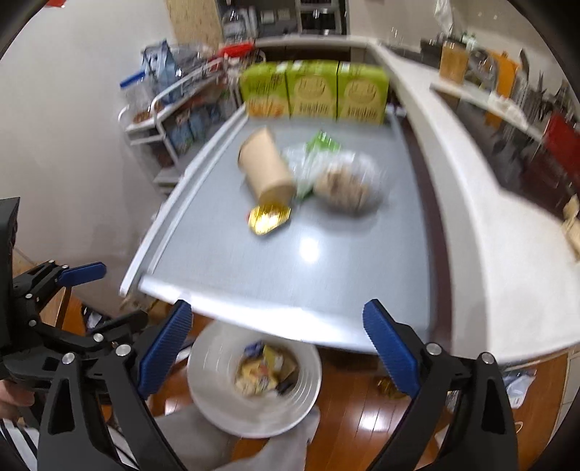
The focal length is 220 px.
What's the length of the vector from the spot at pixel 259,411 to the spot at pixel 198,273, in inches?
Estimated: 16.3in.
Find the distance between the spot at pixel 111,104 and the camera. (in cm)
The depth is 46.6cm.
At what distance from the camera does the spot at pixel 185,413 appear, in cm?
32.2cm, roughly.
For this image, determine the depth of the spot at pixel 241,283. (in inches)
Depth: 9.7in.
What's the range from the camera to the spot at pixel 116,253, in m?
0.653m.
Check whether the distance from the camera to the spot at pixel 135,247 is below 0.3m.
no
